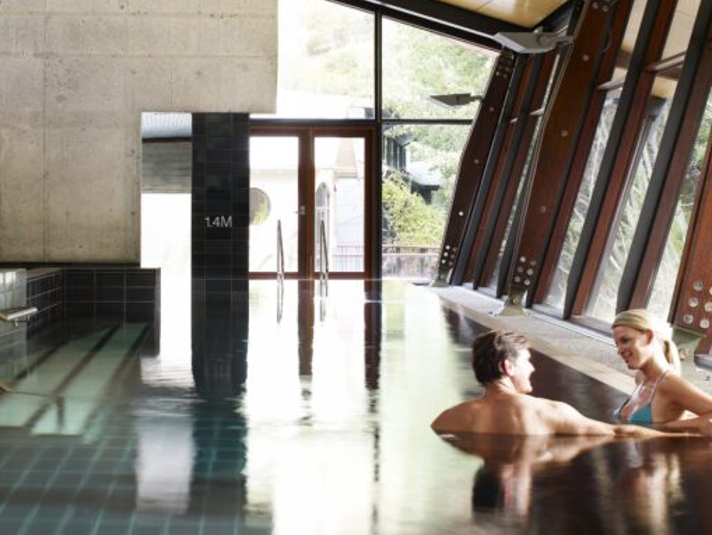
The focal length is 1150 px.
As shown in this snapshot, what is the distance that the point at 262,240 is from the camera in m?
16.4

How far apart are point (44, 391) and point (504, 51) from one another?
1120 centimetres

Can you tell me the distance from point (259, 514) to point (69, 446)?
1.20 meters

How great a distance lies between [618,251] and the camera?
10373mm

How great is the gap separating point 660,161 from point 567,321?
2301 millimetres

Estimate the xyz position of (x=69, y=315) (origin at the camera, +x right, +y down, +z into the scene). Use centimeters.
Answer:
(-259, 44, 1024)

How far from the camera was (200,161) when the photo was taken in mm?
11103

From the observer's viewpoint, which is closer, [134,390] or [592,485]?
[592,485]

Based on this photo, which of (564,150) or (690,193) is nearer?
(690,193)

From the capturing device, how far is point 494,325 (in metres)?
9.70

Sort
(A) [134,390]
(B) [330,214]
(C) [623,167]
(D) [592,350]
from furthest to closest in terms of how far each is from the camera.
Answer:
(B) [330,214] → (C) [623,167] → (D) [592,350] → (A) [134,390]

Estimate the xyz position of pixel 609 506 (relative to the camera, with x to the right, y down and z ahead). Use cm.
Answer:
(77, 73, 366)

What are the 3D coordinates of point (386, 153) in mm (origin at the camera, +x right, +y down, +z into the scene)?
(429, -1619, 16306)

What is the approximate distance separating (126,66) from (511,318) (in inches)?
172

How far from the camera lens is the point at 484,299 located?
43.9 feet

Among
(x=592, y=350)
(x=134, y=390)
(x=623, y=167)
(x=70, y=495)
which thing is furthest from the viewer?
(x=623, y=167)

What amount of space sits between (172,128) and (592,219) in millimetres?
4504

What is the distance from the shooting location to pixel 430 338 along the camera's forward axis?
8.51 m

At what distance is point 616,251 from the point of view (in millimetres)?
10410

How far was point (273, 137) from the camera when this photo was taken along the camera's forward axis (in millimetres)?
16088

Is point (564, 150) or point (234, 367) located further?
point (564, 150)

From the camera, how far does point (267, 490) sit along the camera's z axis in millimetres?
3806

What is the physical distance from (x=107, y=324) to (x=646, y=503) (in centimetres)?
631
